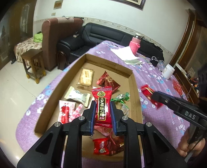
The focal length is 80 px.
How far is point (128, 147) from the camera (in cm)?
4.2
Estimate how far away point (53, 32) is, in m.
0.806
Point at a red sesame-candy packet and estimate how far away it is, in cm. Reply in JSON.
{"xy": [102, 95], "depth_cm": 12.3}
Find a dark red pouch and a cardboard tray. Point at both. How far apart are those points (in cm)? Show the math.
Dark red pouch: at (109, 82), depth ≈ 22.6 cm
Cardboard tray: at (132, 82), depth ≈ 28.1 cm
Gap across the image ≈ 9.0 cm
Depth gap = 28.1 - 22.6 = 5.5 cm
Distance = sqrt(gap across the image^2 + depth gap^2) = sqrt(9.0^2 + 5.5^2) = 10.5 cm
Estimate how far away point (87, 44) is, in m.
1.395
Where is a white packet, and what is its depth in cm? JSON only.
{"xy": [77, 96], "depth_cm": 17.5}
